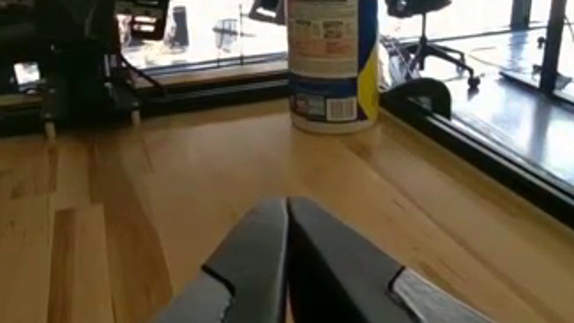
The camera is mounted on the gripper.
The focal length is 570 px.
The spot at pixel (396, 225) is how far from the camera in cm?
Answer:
49.5
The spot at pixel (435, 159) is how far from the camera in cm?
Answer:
60.8
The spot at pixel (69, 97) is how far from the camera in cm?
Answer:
69.8
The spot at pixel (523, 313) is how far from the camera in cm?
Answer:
39.6
